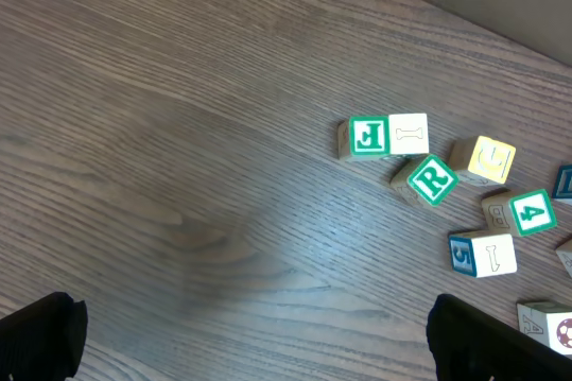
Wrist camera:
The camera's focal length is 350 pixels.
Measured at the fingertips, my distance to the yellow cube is 25.5 centimeters.
